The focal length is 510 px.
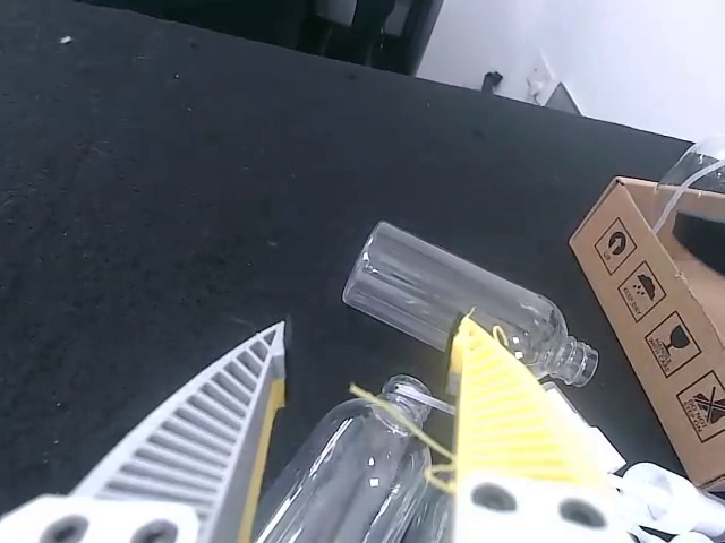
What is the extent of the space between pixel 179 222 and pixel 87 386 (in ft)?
0.324

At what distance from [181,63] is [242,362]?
326mm

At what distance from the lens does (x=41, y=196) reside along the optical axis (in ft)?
0.850

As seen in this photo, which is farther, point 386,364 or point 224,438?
point 386,364

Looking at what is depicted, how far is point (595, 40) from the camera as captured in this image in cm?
124.8

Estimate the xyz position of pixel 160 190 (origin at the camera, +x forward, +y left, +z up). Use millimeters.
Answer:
(281, 102, 41)

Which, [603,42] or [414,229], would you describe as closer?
[414,229]

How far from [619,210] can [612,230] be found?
1.2 centimetres

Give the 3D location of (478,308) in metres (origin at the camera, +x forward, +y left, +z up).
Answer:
(0.232, -0.059, -0.019)

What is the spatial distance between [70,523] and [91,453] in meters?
0.133

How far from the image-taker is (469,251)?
0.307 m

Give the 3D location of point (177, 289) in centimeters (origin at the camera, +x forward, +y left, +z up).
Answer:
(23.9, 7.9, -1.1)

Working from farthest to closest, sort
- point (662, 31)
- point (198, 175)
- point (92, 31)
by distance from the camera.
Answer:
point (662, 31) > point (92, 31) > point (198, 175)

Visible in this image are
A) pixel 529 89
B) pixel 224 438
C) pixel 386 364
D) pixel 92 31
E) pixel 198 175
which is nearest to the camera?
pixel 224 438

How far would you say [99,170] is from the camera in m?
0.282

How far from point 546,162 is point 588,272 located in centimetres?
12.0

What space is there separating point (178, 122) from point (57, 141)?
0.070 m

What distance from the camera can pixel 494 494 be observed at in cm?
7.9

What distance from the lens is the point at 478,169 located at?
1.223ft

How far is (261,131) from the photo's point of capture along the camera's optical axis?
0.341 metres

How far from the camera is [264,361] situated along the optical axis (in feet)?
0.373

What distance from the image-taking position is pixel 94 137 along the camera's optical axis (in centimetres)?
29.9

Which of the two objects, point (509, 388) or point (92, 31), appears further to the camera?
point (92, 31)
